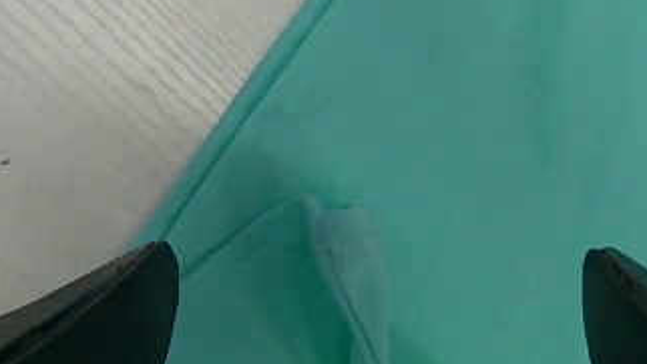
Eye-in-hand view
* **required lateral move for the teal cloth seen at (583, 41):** right
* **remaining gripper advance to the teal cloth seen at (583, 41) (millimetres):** 140
